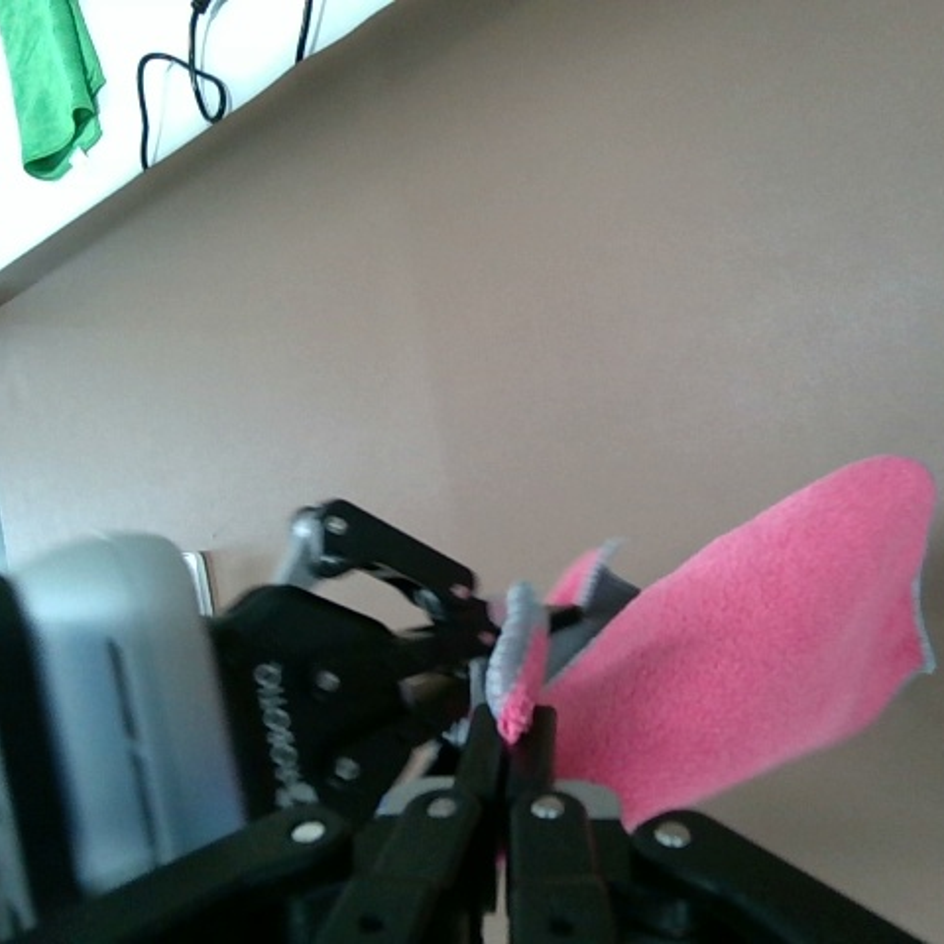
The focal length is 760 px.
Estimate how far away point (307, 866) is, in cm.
10.3
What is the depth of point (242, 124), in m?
0.734
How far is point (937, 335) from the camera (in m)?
0.428
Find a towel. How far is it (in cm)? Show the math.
Pixel: (775, 644)
Opposite edges: (700, 551), (816, 748)
Size in pixels = √((816 - 700)² + (748 - 551)²) = 229 px
Physical size ≈ 6.3 cm
Distance from the camera = focal length × physical size / size in pixels = 760 × 6.3 / 229 = 20.9 cm
